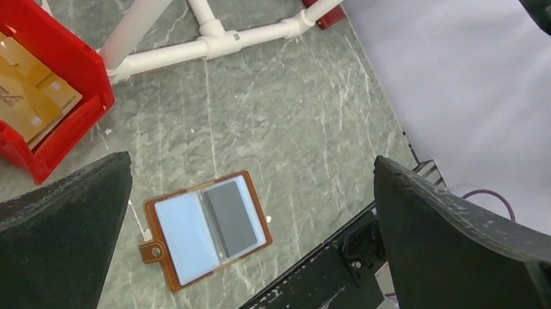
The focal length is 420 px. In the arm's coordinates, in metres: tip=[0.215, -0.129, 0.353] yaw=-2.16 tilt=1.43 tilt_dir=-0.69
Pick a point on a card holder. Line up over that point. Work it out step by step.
Card holder: pixel (206, 219)
Spot straight below the gripper: (32, 272)
Offset right in the picture ~ 0.175 m
Offset up in the picture ~ 0.080 m
Picture right, in the arm's axes = (cos(yaw), sin(yaw)) = (cos(-2.16), sin(-2.16)) = (-0.556, -0.831)
Picture up, in the arm's axes = (-sin(yaw), cos(yaw)) = (0.831, -0.556)
Move = offset right * picture right + offset up * picture up = 0.175 * (-0.556, -0.831) + 0.080 * (0.831, -0.556) = (-0.031, -0.190) m
Target = tip + move = (0.215, -0.129) + (-0.031, -0.190) = (0.184, -0.319) m
Distance to move = sqrt((-0.031)**2 + (-0.190)**2) = 0.193 m
Lined up already (within 0.02 m)? 0.193 >= 0.02, so no
